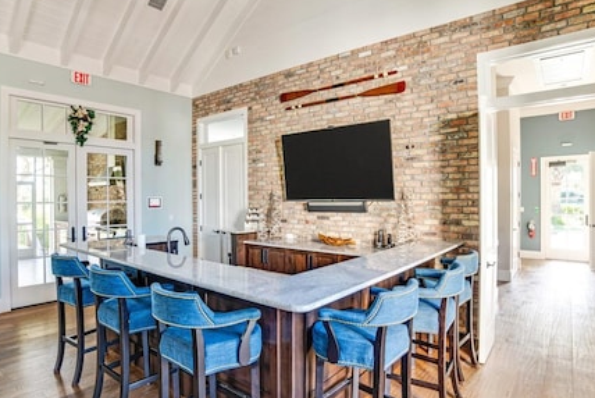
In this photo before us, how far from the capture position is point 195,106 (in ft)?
22.2

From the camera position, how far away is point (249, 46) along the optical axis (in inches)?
230

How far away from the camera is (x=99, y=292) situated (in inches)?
92.9

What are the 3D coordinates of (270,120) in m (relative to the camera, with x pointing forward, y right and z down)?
(5.57, -0.40, -1.14)

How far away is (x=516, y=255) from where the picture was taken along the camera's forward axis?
692cm

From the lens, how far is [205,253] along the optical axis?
6.67 m

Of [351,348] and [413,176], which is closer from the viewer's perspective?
[351,348]

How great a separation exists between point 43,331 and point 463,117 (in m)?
4.96

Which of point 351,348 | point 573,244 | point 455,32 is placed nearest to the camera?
point 351,348

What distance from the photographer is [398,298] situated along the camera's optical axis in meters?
1.87

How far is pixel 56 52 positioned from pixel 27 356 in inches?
155

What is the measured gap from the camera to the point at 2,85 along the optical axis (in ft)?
15.4

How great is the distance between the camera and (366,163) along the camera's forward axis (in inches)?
179

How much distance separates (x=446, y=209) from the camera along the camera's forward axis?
401 centimetres

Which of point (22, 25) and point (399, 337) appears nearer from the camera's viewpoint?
point (399, 337)

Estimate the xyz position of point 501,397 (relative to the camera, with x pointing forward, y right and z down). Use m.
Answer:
(2.72, 1.46, 1.43)

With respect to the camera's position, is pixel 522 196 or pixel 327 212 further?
pixel 522 196

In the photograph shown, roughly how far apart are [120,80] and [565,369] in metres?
6.48

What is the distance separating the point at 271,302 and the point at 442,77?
3.31 m

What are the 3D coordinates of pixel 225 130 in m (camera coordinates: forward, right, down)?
(6.54, -1.23, -1.18)

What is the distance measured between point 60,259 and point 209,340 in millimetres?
1722

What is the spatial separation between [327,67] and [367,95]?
29.8 inches

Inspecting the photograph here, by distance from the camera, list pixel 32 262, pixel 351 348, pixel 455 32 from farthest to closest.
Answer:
1. pixel 32 262
2. pixel 455 32
3. pixel 351 348
